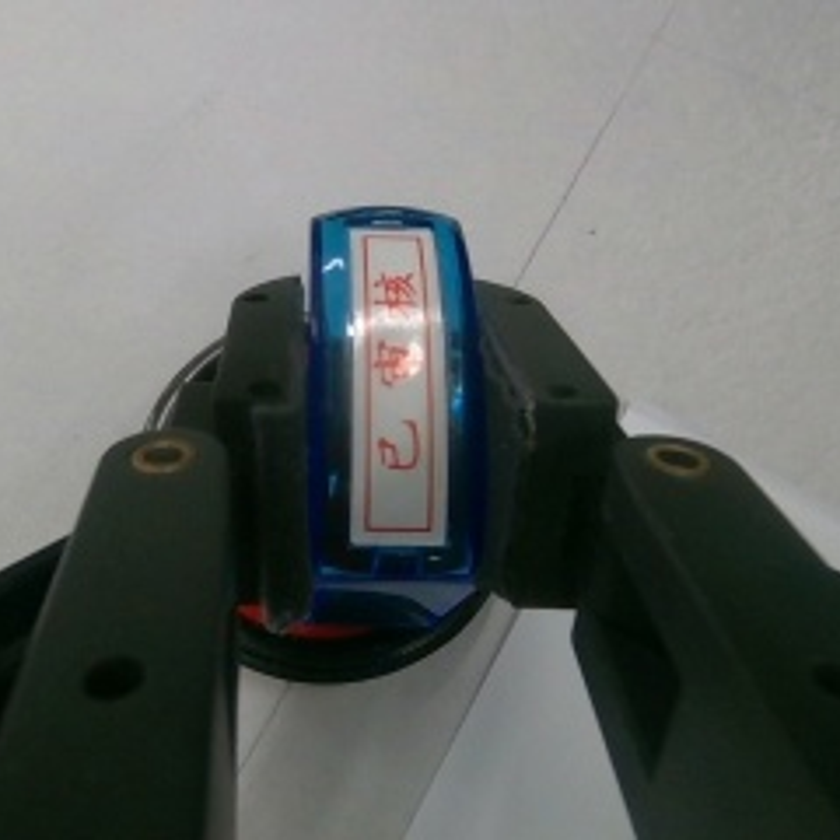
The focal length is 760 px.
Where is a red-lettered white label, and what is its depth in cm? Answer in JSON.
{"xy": [397, 407], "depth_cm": 9.6}
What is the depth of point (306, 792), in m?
0.129
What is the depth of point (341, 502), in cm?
9.7
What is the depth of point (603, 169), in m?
0.180
